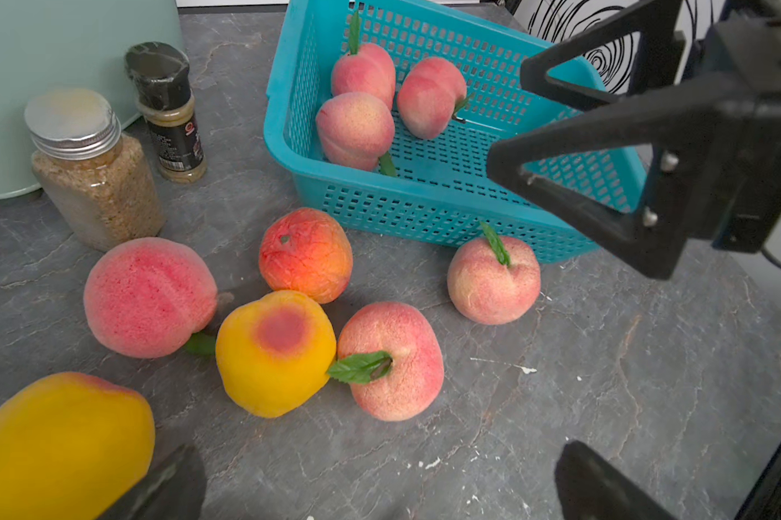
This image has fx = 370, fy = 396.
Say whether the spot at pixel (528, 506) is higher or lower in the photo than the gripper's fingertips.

lower

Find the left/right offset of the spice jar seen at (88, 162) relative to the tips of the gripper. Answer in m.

left by 0.172 m

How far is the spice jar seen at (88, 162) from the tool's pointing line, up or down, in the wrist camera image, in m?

up by 0.031 m

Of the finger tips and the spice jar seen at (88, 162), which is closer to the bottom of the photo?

the finger tips

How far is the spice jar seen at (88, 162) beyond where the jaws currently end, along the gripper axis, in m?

about 0.156 m

